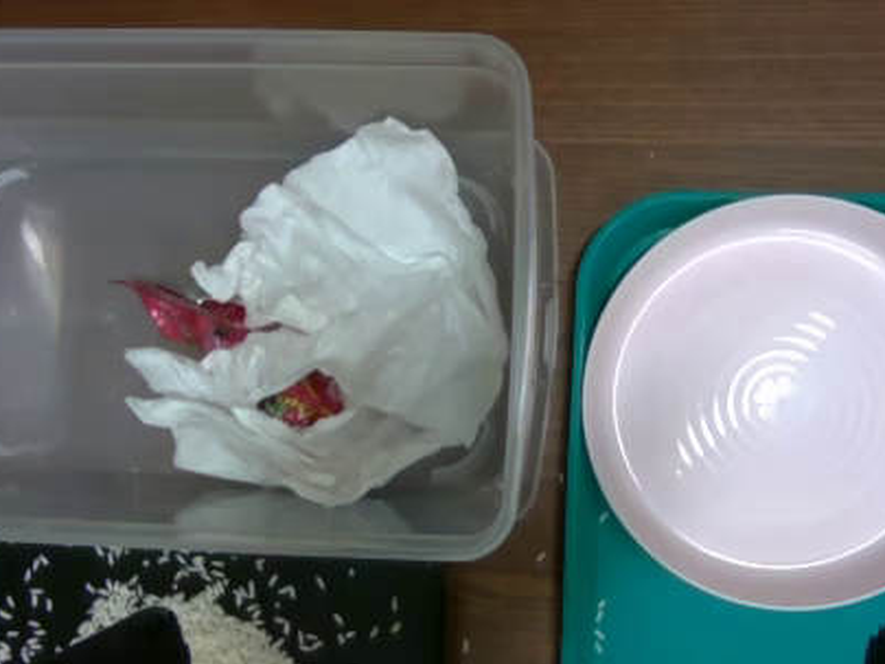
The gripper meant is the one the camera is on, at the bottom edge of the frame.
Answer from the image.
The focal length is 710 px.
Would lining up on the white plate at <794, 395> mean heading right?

yes

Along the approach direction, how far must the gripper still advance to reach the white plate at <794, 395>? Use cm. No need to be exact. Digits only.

23

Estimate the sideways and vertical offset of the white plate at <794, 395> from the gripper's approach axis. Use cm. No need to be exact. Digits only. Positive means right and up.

(12, -7)

